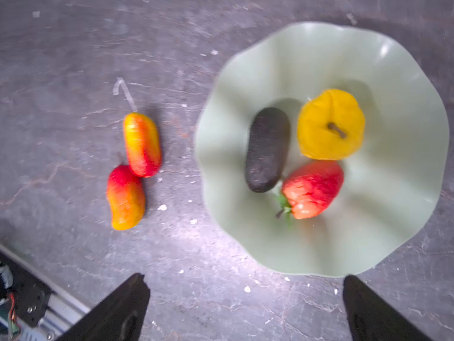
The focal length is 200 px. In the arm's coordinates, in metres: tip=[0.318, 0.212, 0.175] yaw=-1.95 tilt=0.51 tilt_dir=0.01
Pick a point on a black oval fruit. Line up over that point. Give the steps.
Black oval fruit: pixel (270, 130)
Going straight down, the gripper lands at: (276, 214)
Offset right in the picture ≈ -0.006 m
Offset up in the picture ≈ 0.090 m
Picture right, in the arm's axes = (cos(yaw), sin(yaw)) = (cos(-1.95), sin(-1.95)) = (-0.370, -0.929)
Picture up, in the arm's axes = (-sin(yaw), cos(yaw)) = (0.929, -0.370)
Move = offset right * picture right + offset up * picture up = -0.006 * (-0.370, -0.929) + 0.090 * (0.929, -0.370) = (0.086, -0.028) m
Goal = tip + move = (0.318, 0.212) + (0.086, -0.028) = (0.404, 0.184) m
Length of the move = sqrt(0.086^2 + (-0.028)^2) = 0.090 m
Lined up before the move (within 0.02 m)? 0.090 >= 0.02, so no
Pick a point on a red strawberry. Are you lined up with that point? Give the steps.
Red strawberry: pixel (311, 186)
Going straight down, the gripper lands at: (276, 214)
Offset right in the picture ≈ 0.038 m
Offset up in the picture ≈ 0.034 m
Picture right, in the arm's axes = (cos(yaw), sin(yaw)) = (cos(-1.95), sin(-1.95)) = (-0.370, -0.929)
Picture up, in the arm's axes = (-sin(yaw), cos(yaw)) = (0.929, -0.370)
Move = offset right * picture right + offset up * picture up = 0.038 * (-0.370, -0.929) + 0.034 * (0.929, -0.370) = (0.018, -0.048) m
Goal = tip + move = (0.318, 0.212) + (0.018, -0.048) = (0.336, 0.164) m
Length of the move = sqrt(0.018^2 + (-0.048)^2) = 0.051 m
Lined up (within 0.02 m)? 0.051 >= 0.02, so no
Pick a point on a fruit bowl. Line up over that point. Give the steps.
Fruit bowl: pixel (309, 58)
Going straight down, the gripper lands at: (276, 214)
Offset right in the picture ≈ 0.034 m
Offset up in the picture ≈ 0.157 m
Picture right, in the arm's axes = (cos(yaw), sin(yaw)) = (cos(-1.95), sin(-1.95)) = (-0.370, -0.929)
Picture up, in the arm's axes = (-sin(yaw), cos(yaw)) = (0.929, -0.370)
Move = offset right * picture right + offset up * picture up = 0.034 * (-0.370, -0.929) + 0.157 * (0.929, -0.370) = (0.133, -0.090) m
Goal = tip + move = (0.318, 0.212) + (0.133, -0.090) = (0.451, 0.122) m
Length of the move = sqrt(0.133^2 + (-0.090)^2) = 0.161 m
Lined up before the move (within 0.02 m)? 0.161 >= 0.02, so no
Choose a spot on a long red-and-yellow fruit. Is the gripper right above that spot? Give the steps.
Long red-and-yellow fruit: pixel (140, 132)
Going straight down, the gripper lands at: (276, 214)
Offset right in the picture ≈ -0.175 m
Offset up in the picture ≈ 0.094 m
Picture right, in the arm's axes = (cos(yaw), sin(yaw)) = (cos(-1.95), sin(-1.95)) = (-0.370, -0.929)
Picture up, in the arm's axes = (-sin(yaw), cos(yaw)) = (0.929, -0.370)
Move = offset right * picture right + offset up * picture up = -0.175 * (-0.370, -0.929) + 0.094 * (0.929, -0.370) = (0.152, 0.128) m
Goal = tip + move = (0.318, 0.212) + (0.152, 0.128) = (0.470, 0.340) m
Length of the move = sqrt(0.152^2 + 0.128^2) = 0.199 m
Lined up (within 0.02 m)? 0.199 >= 0.02, so no
